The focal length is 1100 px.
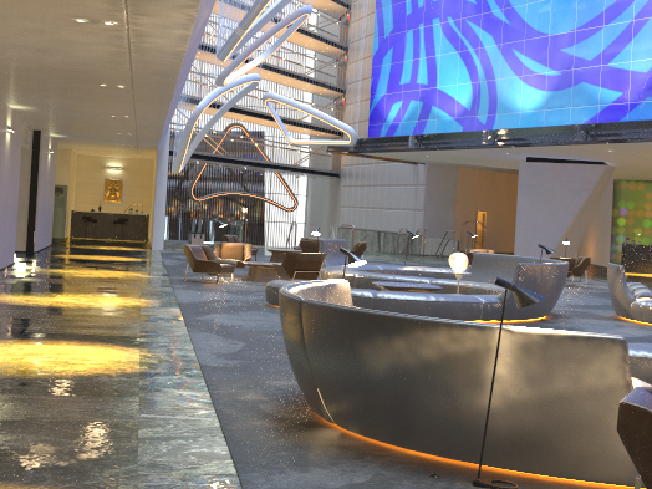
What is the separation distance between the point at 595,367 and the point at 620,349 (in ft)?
0.62

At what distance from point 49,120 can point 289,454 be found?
2119 cm

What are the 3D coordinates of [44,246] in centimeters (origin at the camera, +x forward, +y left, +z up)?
(3423, 854, -6)

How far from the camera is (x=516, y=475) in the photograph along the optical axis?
711 centimetres

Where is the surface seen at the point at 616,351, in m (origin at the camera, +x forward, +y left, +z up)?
(6.59, -1.76, -0.65)

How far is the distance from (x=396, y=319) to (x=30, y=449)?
2.50m

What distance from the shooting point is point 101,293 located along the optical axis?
19491mm

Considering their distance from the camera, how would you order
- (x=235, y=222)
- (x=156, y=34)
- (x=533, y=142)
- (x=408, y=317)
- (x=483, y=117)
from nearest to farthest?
1. (x=408, y=317)
2. (x=156, y=34)
3. (x=533, y=142)
4. (x=483, y=117)
5. (x=235, y=222)

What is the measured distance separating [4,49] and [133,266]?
13.7 metres

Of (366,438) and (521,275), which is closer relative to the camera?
(366,438)

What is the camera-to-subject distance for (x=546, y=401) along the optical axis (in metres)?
6.78

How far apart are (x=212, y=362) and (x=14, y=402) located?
9.75ft

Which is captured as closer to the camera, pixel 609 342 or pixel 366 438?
pixel 609 342

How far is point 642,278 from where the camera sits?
37.0 meters

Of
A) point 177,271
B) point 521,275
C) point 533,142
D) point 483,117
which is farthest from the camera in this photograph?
point 483,117

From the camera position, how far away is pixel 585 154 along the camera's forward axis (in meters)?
38.1

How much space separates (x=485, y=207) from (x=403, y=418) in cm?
4992

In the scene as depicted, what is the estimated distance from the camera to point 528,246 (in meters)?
40.7

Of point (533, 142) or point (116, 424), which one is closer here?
point (116, 424)

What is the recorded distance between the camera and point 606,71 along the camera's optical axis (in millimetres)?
34321

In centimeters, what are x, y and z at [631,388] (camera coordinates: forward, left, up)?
(660, -185, -87)

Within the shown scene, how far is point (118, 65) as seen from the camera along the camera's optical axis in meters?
15.1

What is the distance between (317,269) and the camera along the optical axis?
2293cm
